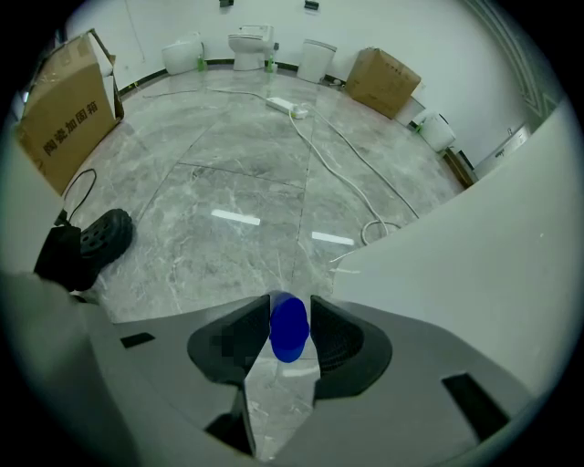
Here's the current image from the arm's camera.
**How far does the spot at 246,281 sit from the marble floor near 229,174, in centimeters? Format: JSON**
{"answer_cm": 28.1}

**Can you estimate how far the spot at 359,201 is from the spot at 177,181, in centimeters? Format: JSON**
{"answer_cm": 54.0}

**How much more depth does the spot at 359,201 have than the spot at 354,242, in centimeters? Format: JSON**
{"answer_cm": 6.3}

**Which lies at the greater depth: the spot at 349,222 or the spot at 246,281? Format: JSON**
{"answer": "spot at 349,222"}

**At what distance from the camera does the marble floor near 229,174 appear, in centimeters? Format: JSON**
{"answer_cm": 34.7}

